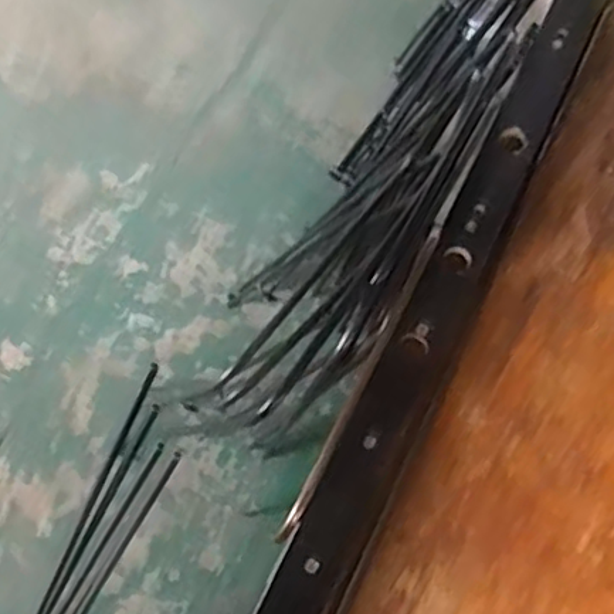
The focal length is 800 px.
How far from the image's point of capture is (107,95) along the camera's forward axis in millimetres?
1808

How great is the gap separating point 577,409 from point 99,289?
112.6cm

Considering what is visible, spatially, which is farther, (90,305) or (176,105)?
(176,105)

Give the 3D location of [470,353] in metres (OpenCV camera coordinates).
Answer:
(0.151, 0.044, 0.746)

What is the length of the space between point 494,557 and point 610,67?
1.716 ft

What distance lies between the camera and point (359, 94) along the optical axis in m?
1.759

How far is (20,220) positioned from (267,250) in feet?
1.723

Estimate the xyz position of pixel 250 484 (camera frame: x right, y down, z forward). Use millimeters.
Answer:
(-108, 336, 1488)

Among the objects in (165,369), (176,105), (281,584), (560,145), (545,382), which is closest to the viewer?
(281,584)

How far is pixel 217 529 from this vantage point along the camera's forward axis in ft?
4.791

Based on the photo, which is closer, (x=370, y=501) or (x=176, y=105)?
(x=370, y=501)

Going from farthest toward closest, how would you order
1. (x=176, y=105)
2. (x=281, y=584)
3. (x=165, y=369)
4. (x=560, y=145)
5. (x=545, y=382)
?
(x=176, y=105), (x=165, y=369), (x=560, y=145), (x=545, y=382), (x=281, y=584)

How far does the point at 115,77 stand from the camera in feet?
5.978

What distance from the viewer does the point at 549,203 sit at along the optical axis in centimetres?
80.6

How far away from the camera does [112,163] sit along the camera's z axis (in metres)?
1.746

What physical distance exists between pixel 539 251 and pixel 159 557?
0.966m

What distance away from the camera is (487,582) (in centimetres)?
67.5

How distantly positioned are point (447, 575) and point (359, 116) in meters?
1.242

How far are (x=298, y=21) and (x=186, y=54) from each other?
258 millimetres

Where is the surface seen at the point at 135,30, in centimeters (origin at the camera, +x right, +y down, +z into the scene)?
(-38.8, -61.8, 185.6)

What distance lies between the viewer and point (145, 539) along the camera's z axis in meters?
1.443

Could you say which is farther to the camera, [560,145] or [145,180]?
[145,180]

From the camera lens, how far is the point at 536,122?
84.2 centimetres
